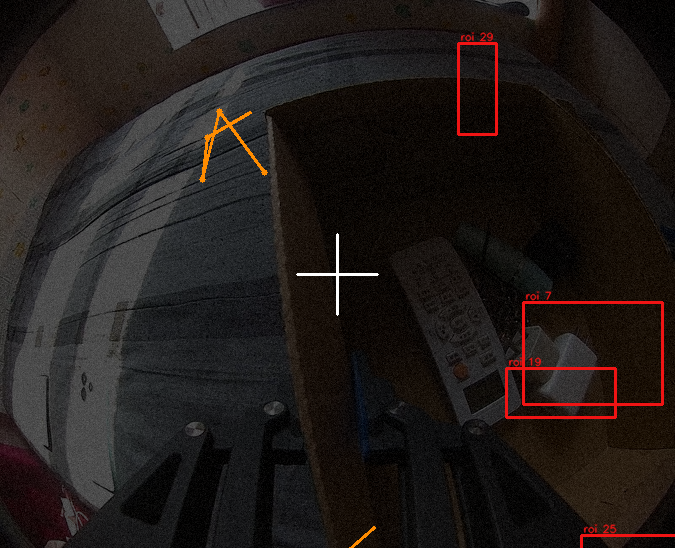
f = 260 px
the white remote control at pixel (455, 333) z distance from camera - 14.9 cm.
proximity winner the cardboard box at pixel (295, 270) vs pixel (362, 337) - The cardboard box at pixel (295, 270).
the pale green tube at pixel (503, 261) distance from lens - 15.6 cm.
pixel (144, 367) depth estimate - 20.7 cm.
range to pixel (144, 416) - 18.3 cm.
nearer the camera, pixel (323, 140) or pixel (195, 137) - Pixel (323, 140).
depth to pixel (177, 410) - 18.2 cm.
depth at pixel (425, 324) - 15.3 cm.
